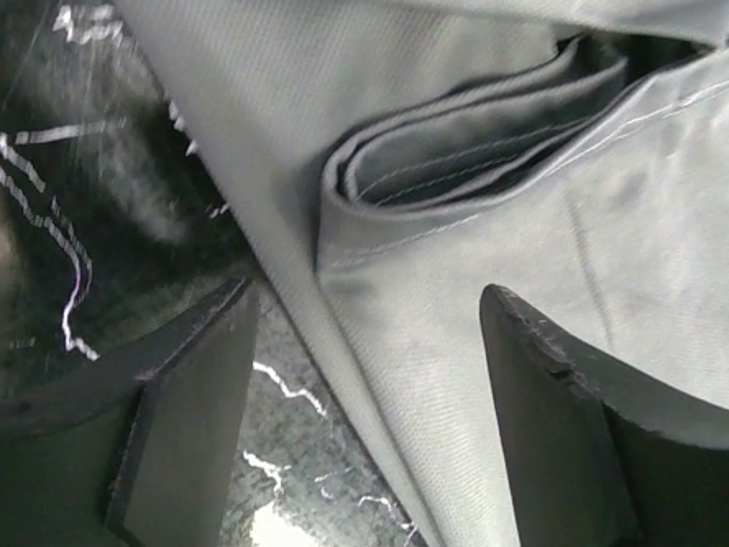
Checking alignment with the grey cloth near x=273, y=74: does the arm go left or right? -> left
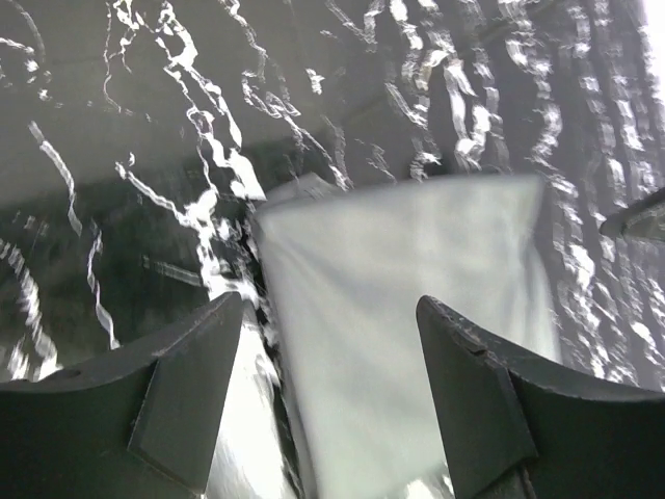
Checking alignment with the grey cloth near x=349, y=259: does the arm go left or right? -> right
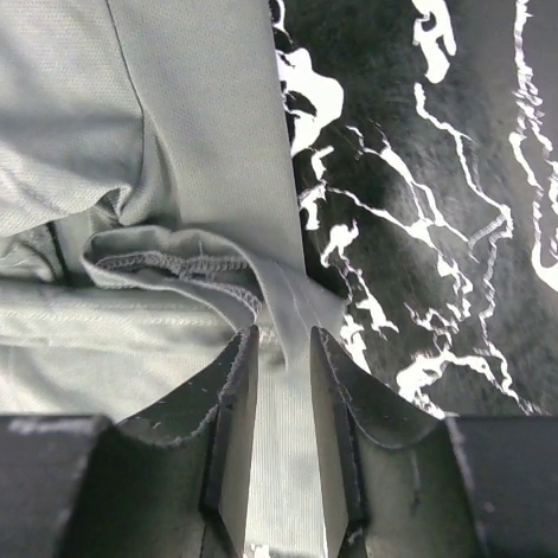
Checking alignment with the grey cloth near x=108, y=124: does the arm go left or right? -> left
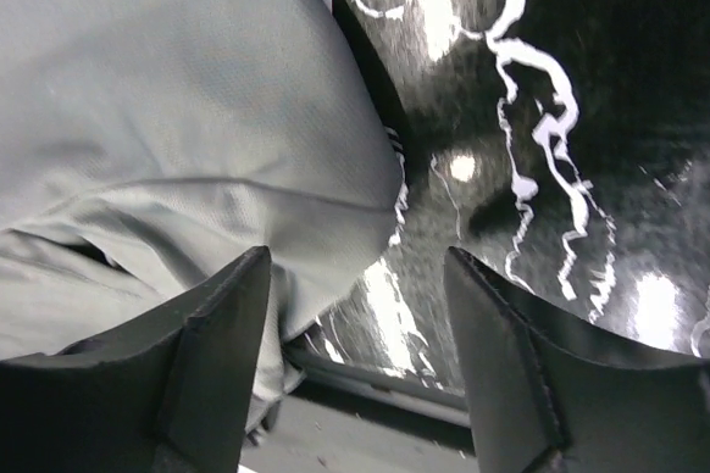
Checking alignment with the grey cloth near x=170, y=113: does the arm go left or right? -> left
